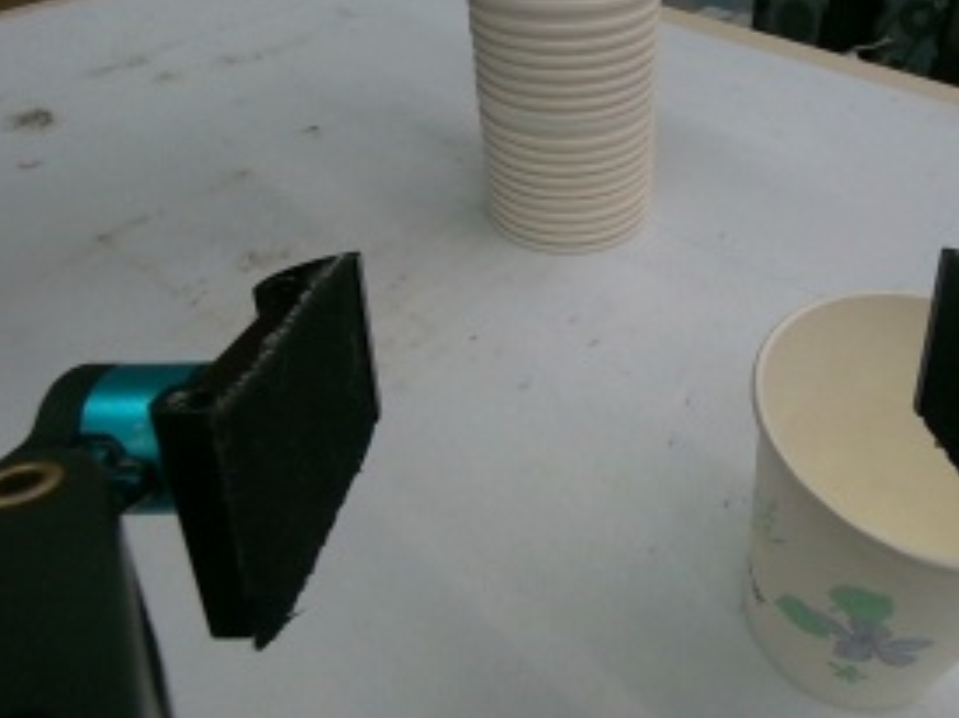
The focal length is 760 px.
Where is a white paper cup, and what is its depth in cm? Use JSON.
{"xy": [894, 576], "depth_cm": 13.3}
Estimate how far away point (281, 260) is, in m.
0.316
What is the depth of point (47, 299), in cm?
29.8
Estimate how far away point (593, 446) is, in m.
0.243
